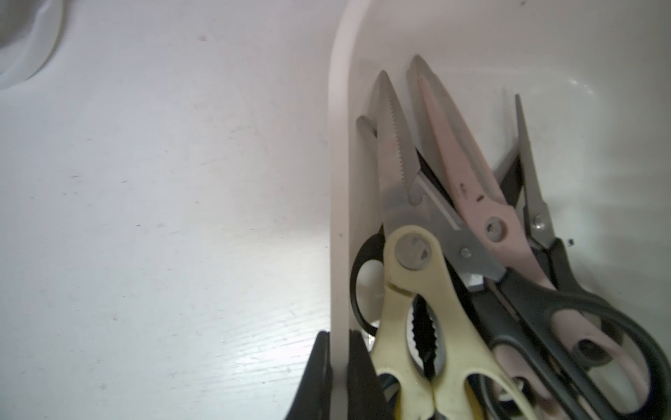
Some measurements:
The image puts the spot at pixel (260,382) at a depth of 159 mm.
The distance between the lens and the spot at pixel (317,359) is 76 mm.
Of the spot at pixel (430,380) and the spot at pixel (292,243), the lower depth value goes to the spot at pixel (430,380).
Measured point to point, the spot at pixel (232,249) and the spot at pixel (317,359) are 97 mm apart.
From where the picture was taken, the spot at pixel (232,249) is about 150 mm away.
